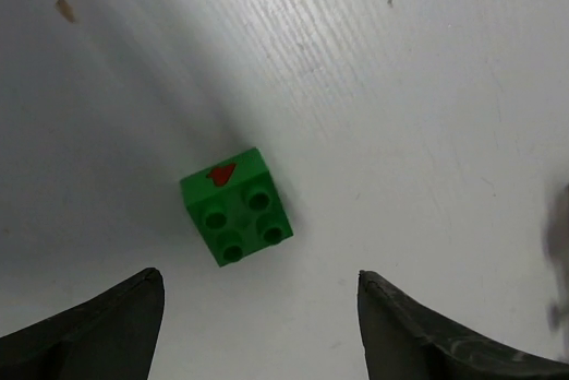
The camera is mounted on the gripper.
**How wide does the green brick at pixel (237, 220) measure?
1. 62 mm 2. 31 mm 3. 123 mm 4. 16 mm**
2

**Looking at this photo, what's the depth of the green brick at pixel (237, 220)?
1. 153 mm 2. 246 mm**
1

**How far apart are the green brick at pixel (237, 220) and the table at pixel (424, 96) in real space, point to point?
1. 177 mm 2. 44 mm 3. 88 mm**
3

